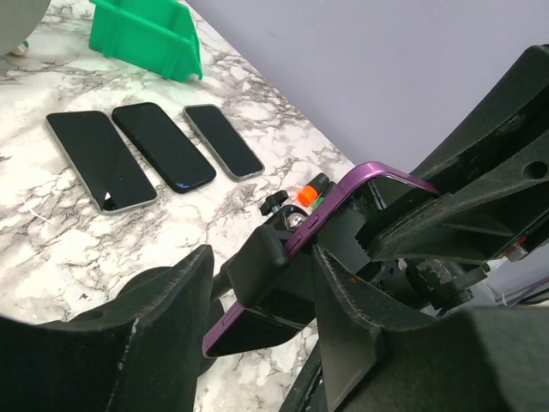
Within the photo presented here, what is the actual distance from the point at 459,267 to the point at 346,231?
0.347 m

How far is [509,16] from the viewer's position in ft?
1.812

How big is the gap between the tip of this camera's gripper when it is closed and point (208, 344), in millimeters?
69

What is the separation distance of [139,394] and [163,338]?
14mm

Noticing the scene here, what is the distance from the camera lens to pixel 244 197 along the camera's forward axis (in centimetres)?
49.4

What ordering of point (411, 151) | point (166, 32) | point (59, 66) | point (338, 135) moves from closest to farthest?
point (59, 66), point (166, 32), point (411, 151), point (338, 135)

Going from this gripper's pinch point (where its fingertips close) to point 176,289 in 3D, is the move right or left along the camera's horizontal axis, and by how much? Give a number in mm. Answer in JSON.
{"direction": "left", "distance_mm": 22}

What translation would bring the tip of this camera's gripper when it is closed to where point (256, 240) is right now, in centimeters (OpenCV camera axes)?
(-0.2, -0.5, 0.0)

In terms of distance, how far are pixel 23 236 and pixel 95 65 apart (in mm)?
302

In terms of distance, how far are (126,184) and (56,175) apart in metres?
0.070

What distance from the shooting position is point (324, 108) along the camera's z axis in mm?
763

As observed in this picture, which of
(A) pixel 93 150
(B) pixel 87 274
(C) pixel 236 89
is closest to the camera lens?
(B) pixel 87 274

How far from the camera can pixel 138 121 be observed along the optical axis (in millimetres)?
453

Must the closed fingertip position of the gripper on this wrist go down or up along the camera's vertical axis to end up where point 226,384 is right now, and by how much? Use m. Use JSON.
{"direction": "down", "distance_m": 0.150}

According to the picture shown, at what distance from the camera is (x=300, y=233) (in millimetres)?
143

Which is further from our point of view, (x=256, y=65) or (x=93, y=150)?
(x=256, y=65)

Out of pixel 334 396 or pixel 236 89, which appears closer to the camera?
pixel 334 396

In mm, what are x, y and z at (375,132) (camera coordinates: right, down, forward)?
(214, -169, 732)

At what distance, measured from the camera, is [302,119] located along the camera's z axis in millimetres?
744

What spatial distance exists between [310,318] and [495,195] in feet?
0.360

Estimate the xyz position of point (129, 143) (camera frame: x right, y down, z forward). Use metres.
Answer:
(-0.192, -0.087, 0.436)

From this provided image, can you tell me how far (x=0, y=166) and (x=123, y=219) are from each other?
124 mm

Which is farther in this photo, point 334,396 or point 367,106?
point 367,106

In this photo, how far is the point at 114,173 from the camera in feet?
1.267

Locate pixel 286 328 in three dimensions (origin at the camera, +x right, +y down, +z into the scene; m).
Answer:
(0.005, 0.064, 0.183)

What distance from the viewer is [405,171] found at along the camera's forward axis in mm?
733

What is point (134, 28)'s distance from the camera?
19.24 inches
